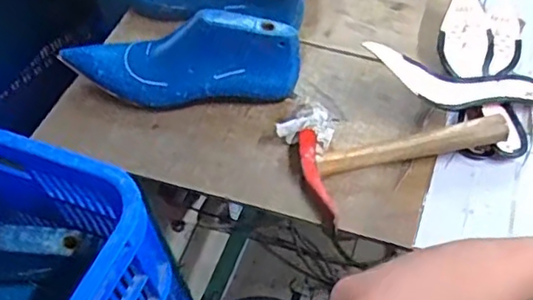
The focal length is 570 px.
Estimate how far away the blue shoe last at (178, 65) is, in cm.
63.8
